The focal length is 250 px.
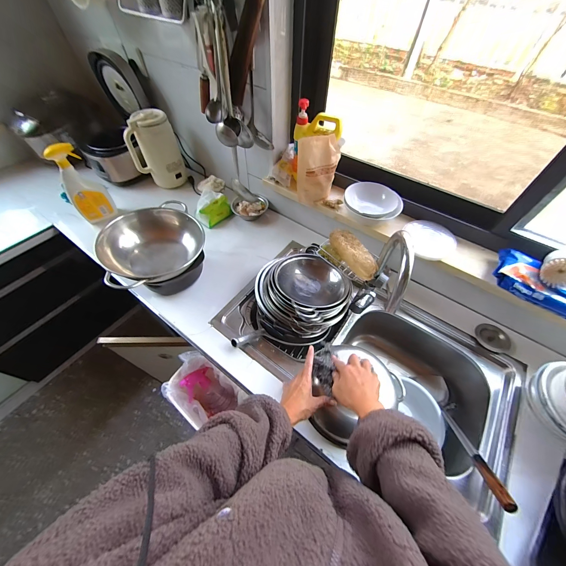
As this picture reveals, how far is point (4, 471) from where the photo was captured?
1135 millimetres

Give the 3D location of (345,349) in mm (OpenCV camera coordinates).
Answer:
(164, 172, 643)

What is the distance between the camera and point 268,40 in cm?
62.8

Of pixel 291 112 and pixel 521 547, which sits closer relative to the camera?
pixel 521 547

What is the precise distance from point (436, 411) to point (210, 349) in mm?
672

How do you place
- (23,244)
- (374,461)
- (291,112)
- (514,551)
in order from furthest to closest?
(23,244)
(291,112)
(514,551)
(374,461)

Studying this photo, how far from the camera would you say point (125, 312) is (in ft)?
5.145

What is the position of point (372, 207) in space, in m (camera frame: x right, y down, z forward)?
(0.277, -0.233, 0.764)

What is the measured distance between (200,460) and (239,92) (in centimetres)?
83.9

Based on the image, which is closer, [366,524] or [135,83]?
[366,524]

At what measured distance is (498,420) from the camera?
60.9 centimetres

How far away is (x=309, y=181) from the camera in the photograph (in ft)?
2.523

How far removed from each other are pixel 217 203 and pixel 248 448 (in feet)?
2.831

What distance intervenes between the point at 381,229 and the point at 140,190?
44.65 inches

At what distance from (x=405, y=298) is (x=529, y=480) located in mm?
474

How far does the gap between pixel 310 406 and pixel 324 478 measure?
15.8 centimetres

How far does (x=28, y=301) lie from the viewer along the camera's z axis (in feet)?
3.596

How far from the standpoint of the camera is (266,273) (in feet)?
2.492

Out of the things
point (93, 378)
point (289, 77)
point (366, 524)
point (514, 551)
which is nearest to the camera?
point (366, 524)

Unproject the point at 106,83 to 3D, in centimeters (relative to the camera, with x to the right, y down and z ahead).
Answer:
(-73.9, -83.3, 103.4)

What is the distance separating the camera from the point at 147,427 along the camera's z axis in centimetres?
124.8

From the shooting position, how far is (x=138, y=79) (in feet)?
3.268

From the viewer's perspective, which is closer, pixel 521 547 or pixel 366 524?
pixel 366 524
